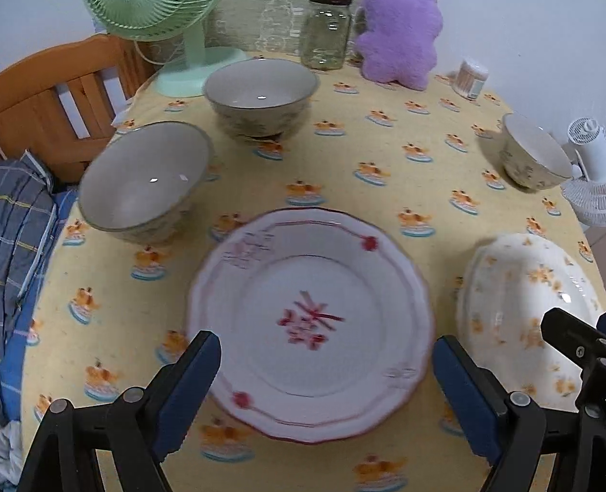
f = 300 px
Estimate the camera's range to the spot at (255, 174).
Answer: about 30.5 cm
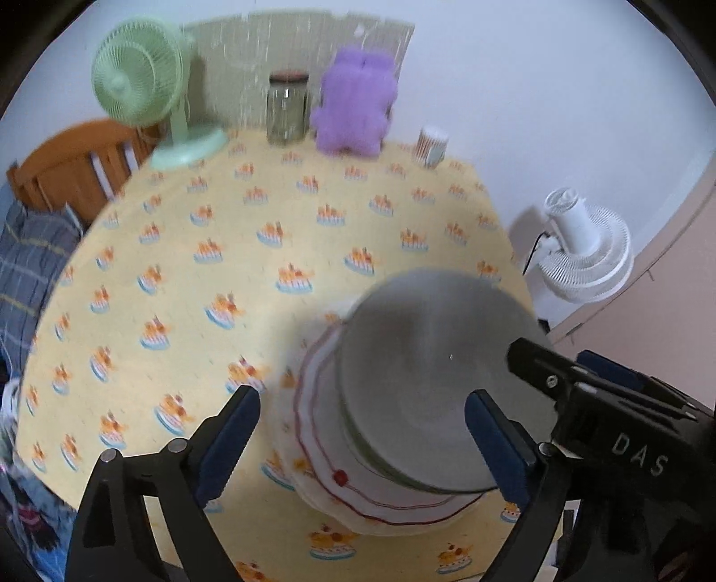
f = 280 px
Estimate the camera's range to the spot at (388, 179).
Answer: about 41.9 cm
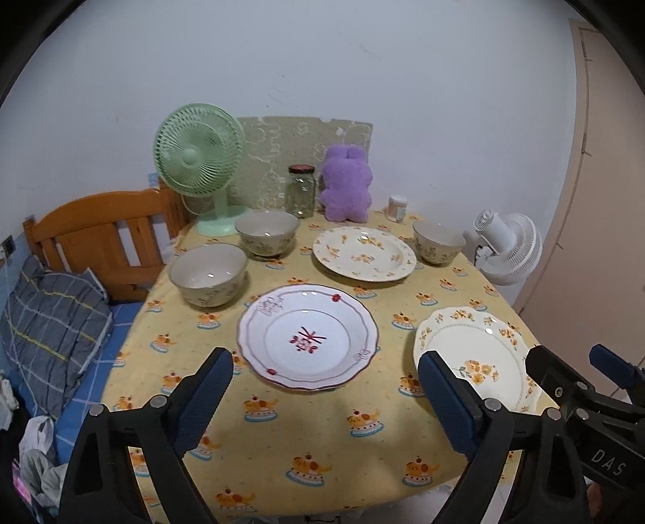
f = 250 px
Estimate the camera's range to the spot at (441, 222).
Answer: about 83.0 cm
